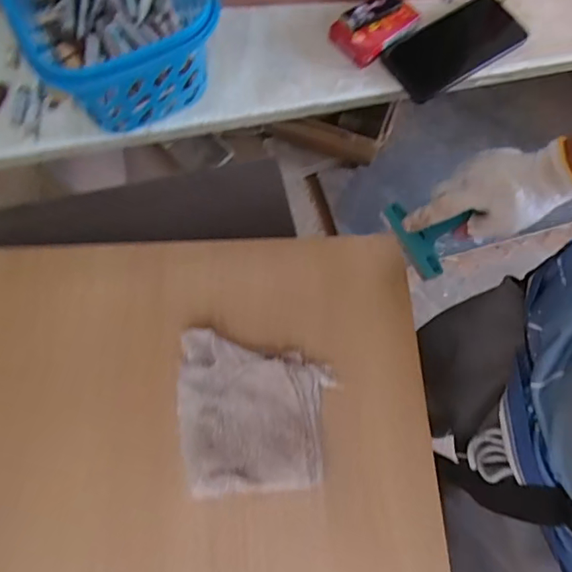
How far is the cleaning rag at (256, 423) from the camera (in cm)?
53.5
